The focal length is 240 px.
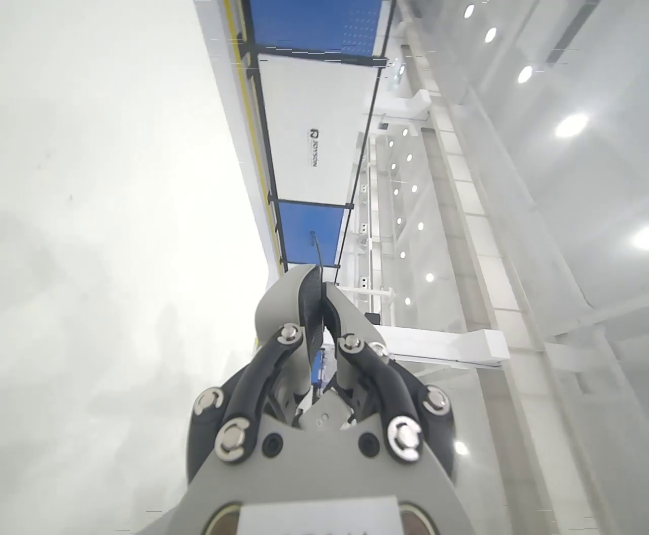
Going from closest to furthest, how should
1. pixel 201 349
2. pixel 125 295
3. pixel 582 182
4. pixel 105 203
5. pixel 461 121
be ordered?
1. pixel 105 203
2. pixel 125 295
3. pixel 201 349
4. pixel 582 182
5. pixel 461 121

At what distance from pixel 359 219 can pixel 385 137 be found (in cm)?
321.9

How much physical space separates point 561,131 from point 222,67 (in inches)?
173.84

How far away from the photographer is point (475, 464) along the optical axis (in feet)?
11.367

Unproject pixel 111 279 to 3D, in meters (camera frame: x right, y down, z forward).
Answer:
(-0.200, -0.003, 0.215)

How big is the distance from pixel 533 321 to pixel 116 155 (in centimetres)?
488.3

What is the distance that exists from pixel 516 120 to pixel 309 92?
13.824ft

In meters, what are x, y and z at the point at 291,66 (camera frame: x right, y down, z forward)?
(-0.227, -1.592, 1.661)

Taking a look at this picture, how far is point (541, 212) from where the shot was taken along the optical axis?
346.3 centimetres

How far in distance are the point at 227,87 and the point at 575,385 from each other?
5.009 metres

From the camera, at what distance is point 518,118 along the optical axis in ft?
12.423

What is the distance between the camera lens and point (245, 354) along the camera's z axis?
0.663 metres

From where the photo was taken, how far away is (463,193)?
4.662 m

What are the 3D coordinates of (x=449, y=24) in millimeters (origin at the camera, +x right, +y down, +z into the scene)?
(3074, -6244, 5309)

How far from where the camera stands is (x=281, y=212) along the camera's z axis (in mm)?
2777

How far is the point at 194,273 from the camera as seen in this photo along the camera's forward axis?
0.355 metres

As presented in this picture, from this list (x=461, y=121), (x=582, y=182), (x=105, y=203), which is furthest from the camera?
(x=461, y=121)

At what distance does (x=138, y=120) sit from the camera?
22.3 centimetres

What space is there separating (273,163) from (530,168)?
412.1 centimetres

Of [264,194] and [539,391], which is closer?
[264,194]

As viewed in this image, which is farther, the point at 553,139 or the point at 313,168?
the point at 553,139

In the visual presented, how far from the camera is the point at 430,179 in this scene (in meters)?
5.594

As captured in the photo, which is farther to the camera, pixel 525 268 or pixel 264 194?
pixel 525 268
